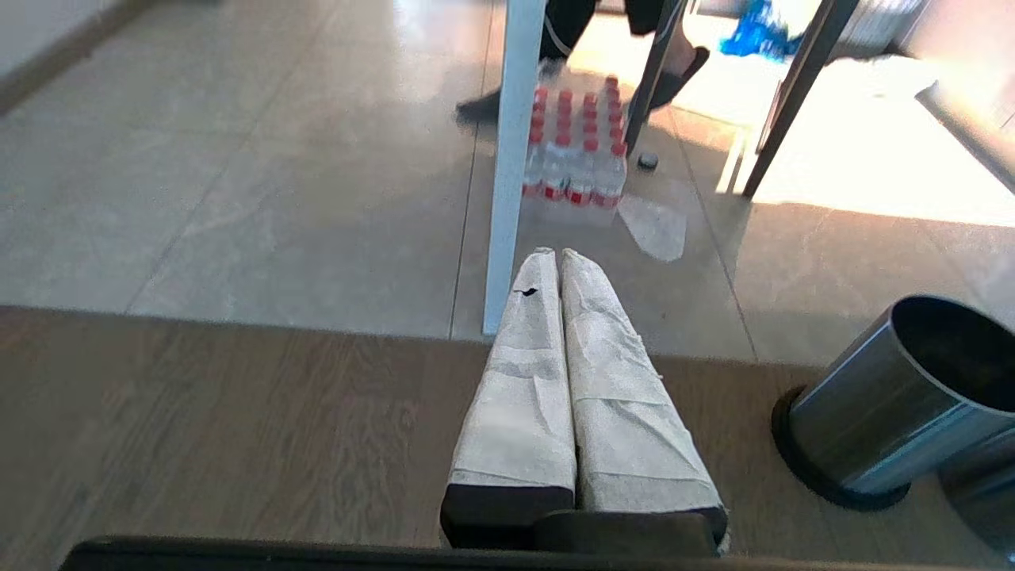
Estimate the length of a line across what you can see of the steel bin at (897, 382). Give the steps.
Real size: about 21.5 cm
Edge pixels: (869, 328), (941, 465)
Size in the image = sqrt((941 - 869)^2 + (465 - 328)^2) = 155 px
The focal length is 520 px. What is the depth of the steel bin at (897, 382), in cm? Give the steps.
Distance from the camera = focal length * real size / size in the image = 520 * 21.5 / 155 = 72.1 cm
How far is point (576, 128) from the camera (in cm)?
114.6
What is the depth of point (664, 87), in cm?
135.6
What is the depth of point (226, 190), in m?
1.206
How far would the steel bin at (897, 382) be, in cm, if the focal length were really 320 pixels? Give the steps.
Distance from the camera = focal length * real size / size in the image = 320 * 21.5 / 155 = 44.4 cm
